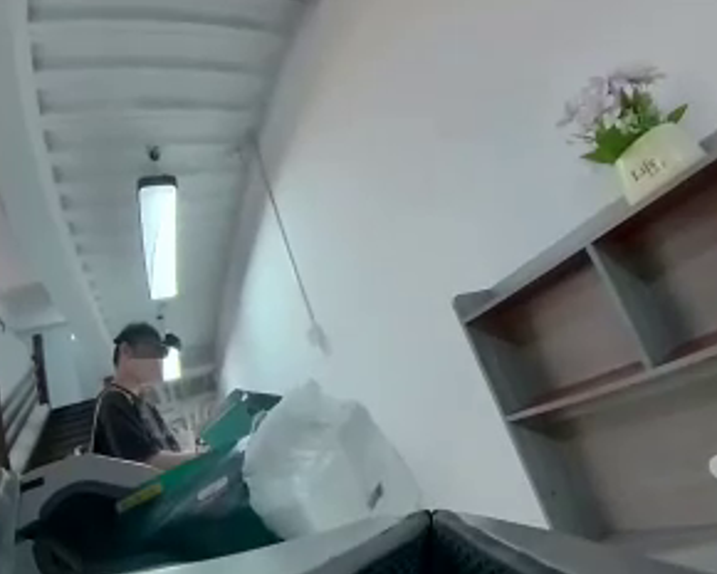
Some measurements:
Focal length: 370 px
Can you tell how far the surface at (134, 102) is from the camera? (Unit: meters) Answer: It's roughly 1.744 meters from the lens.
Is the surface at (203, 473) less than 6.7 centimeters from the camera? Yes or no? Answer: no
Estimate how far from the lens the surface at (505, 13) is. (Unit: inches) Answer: 26.8 inches or so.
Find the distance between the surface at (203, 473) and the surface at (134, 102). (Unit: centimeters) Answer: 215.9 centimeters or so.
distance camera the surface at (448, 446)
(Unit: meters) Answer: Maybe 1.016 meters.
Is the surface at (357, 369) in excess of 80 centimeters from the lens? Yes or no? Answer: yes
